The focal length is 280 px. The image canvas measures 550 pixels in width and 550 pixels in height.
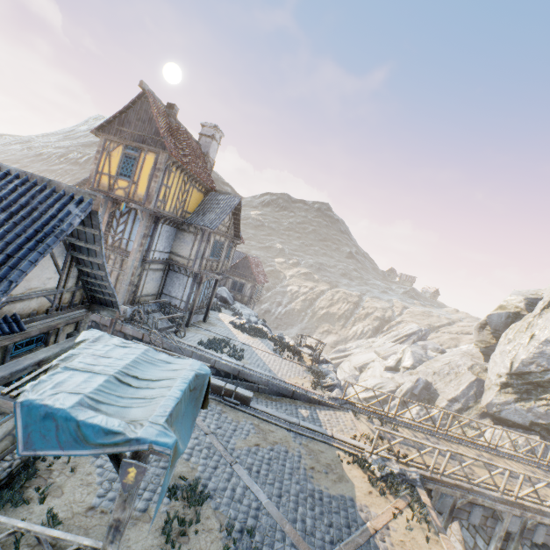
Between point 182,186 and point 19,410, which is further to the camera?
point 182,186

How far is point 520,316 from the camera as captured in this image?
30663 millimetres

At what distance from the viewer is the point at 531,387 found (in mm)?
23988

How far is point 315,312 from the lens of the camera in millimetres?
63964

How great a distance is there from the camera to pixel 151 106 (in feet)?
49.2

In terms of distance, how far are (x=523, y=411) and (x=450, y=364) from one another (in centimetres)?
1111

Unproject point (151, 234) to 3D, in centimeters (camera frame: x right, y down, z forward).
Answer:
(-750, -244, 1695)

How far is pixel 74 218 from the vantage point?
5.17m

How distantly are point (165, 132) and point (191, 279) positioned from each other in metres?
9.21

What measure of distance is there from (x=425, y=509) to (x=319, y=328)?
5077 cm

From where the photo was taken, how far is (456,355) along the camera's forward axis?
1434 inches

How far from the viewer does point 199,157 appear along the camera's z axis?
2005 centimetres

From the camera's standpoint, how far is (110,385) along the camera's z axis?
533 centimetres

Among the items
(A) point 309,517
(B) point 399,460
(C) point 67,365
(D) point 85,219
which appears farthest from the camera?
(B) point 399,460

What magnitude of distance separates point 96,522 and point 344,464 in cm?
792

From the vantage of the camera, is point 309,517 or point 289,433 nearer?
point 309,517

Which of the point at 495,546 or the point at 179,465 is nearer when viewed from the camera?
the point at 179,465

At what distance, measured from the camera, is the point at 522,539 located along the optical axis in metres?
11.5

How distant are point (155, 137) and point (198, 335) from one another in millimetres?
12112

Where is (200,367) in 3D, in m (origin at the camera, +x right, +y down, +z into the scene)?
(-1.91, 2.36, 7.18)

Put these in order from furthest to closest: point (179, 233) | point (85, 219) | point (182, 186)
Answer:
point (179, 233) → point (182, 186) → point (85, 219)

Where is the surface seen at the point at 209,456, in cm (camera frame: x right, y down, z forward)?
(-202, 556, 859)

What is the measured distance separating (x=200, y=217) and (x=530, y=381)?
30.2 m
